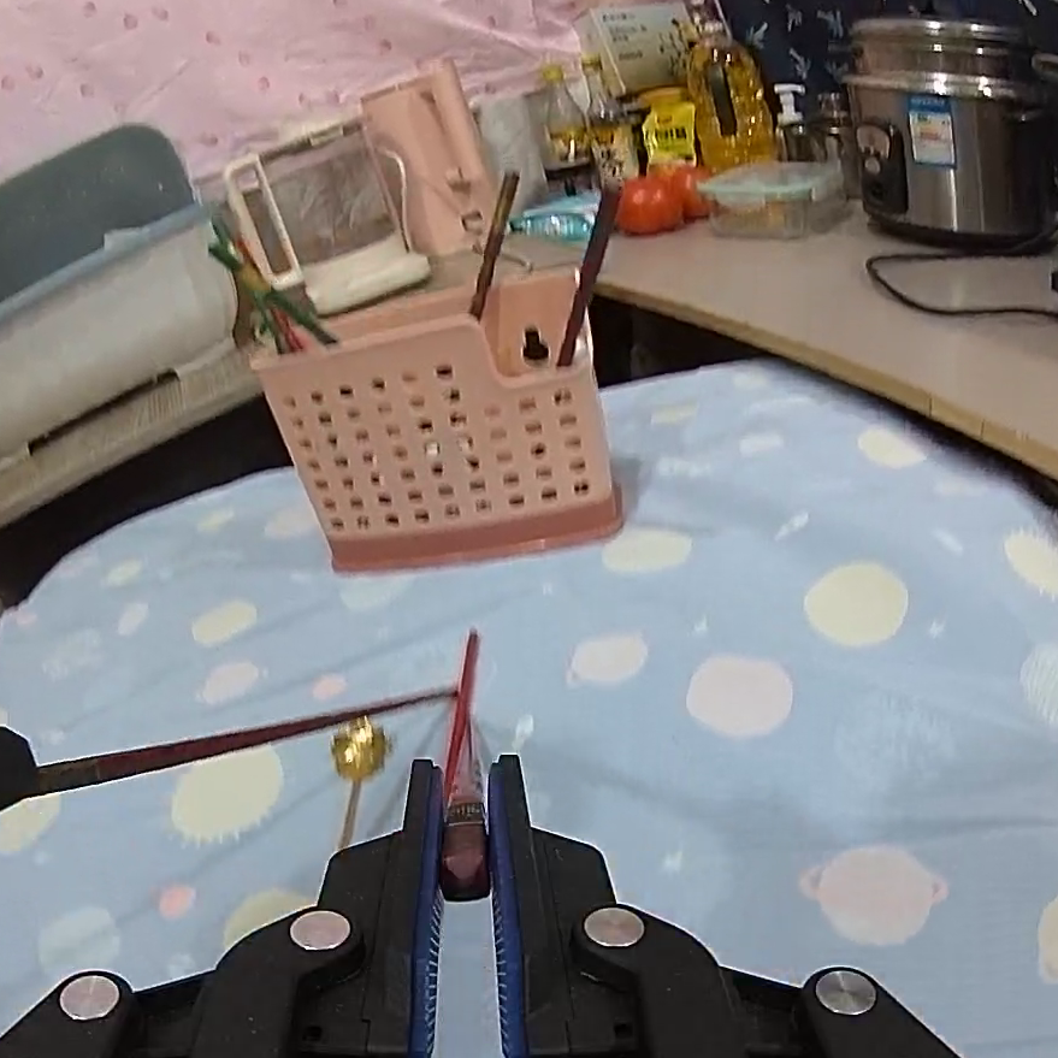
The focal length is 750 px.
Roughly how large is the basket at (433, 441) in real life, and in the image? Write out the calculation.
Actual span ≈ 16.0 cm
Edge pixels: (410, 296), (462, 561)
Apparent span = sqrt((462 - 410)^2 + (561 - 296)^2) = 270 px
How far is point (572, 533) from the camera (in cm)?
43.1
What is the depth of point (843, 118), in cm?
79.2
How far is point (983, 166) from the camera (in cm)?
52.0
